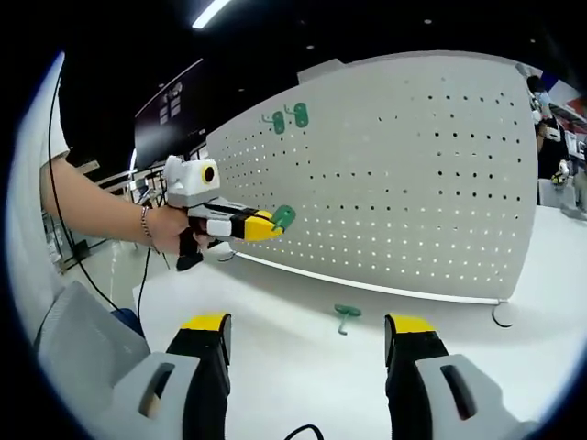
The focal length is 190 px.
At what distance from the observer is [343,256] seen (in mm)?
342

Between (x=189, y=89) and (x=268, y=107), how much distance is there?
54.1 centimetres

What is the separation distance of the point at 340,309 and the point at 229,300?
0.225 meters

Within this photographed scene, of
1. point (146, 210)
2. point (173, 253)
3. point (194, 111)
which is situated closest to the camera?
point (146, 210)

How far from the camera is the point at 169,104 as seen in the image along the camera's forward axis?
0.569 meters

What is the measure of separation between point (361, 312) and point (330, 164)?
0.241m

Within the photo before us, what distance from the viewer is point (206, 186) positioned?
250 mm

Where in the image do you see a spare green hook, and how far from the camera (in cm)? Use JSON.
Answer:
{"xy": [346, 314], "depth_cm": 27.7}

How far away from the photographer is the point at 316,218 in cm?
34.8

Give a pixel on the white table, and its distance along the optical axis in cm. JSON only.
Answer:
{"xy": [303, 368], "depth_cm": 19.7}

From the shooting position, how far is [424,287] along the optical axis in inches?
10.46

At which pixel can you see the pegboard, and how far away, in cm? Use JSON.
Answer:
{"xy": [413, 183], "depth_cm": 23.2}

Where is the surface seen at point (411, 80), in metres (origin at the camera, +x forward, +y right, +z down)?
(0.174, 0.142, -0.194)

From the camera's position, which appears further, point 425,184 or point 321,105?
point 321,105

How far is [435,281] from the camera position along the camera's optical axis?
25.1 cm

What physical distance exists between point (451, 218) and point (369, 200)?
5.06 inches

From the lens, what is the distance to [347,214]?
1.016 feet

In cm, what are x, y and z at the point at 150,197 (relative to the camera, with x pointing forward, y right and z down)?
(357.4, -373.4, -68.5)

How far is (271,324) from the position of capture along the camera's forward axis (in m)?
0.283

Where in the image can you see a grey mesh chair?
[77, 348]

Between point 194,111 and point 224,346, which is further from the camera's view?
point 194,111
